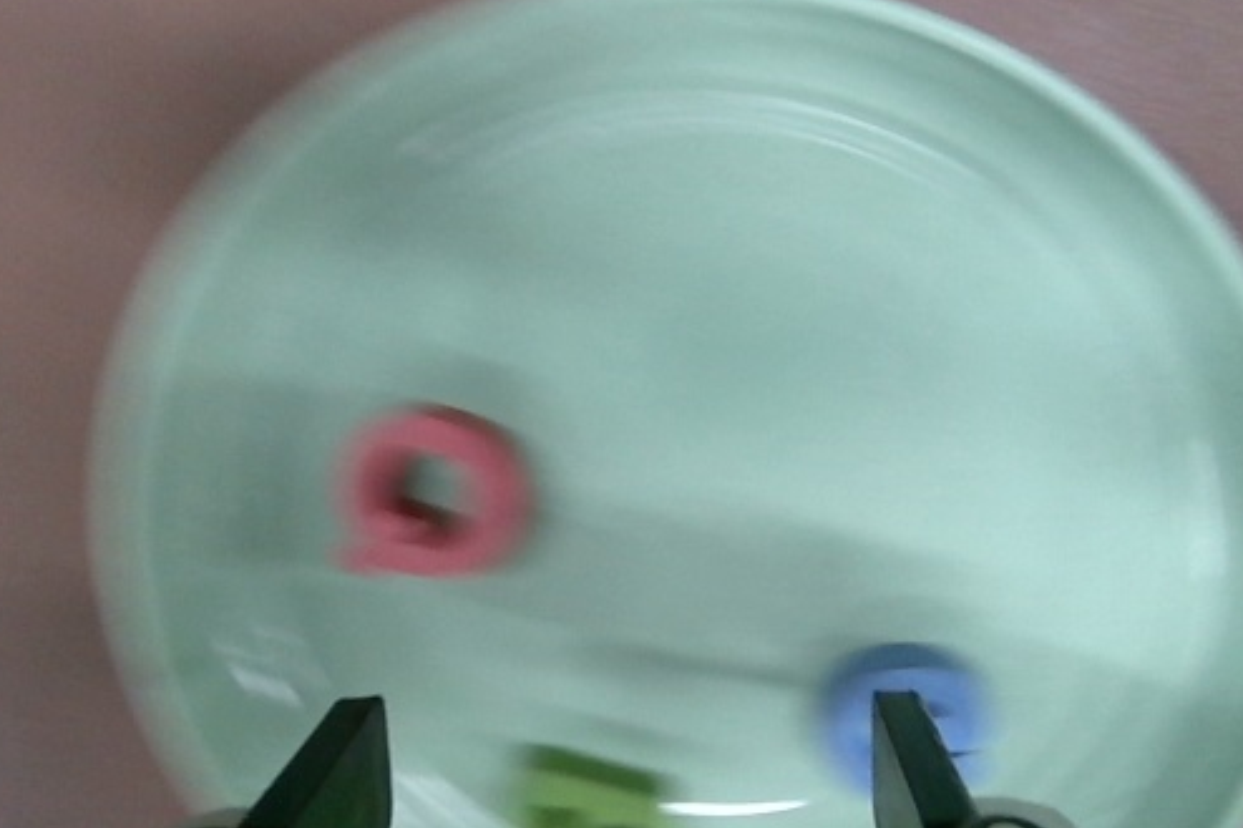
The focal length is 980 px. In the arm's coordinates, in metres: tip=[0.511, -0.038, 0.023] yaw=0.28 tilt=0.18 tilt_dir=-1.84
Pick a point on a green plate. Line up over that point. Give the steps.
Green plate: at (864, 346)
Where the gripper would land: (646, 647)
Offset right in the image ≈ 0.039 m
Offset up in the image ≈ 0.061 m
Image right, in the arm's axes = (cos(yaw), sin(yaw)) = (cos(0.28), sin(0.28)) = (0.961, 0.276)
Image up, in the arm's axes = (-sin(yaw), cos(yaw)) = (-0.276, 0.961)
Move = offset right × image right + offset up × image up = 0.039 × (0.961, 0.276) + 0.061 × (-0.276, 0.961) = (0.021, 0.069) m
Target = tip + move = (0.511, -0.038) + (0.021, 0.069) = (0.532, 0.031) m
Length of the move = √(0.021² + 0.069²) = 0.072 m
Lined up already (within 0.02 m)? 0.072 ≥ 0.02, so no
